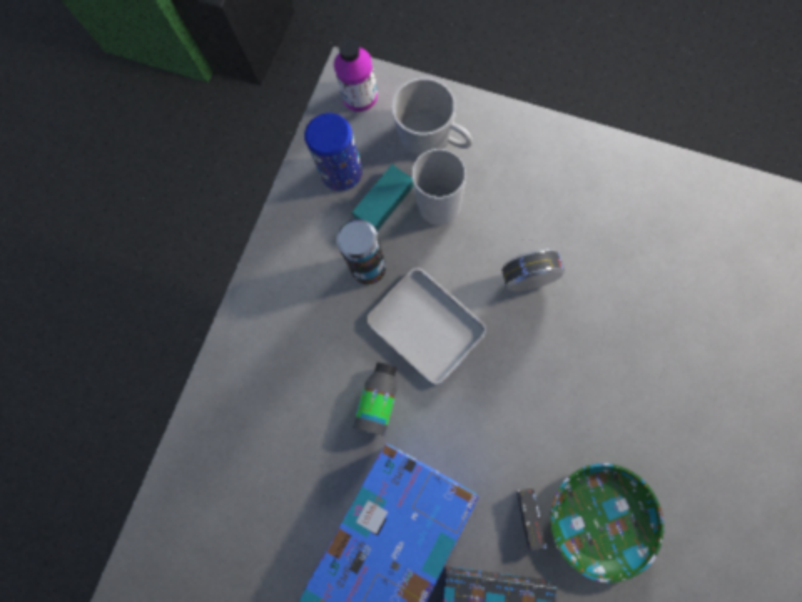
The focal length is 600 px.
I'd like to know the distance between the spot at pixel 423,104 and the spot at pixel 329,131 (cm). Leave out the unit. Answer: 19.5
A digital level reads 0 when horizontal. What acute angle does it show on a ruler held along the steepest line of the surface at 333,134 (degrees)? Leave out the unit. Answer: 0
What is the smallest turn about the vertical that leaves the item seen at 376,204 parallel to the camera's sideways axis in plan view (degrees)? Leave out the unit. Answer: 53
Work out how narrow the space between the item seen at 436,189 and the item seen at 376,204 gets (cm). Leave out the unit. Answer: 1.7
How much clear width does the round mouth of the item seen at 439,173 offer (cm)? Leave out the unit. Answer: 7.0
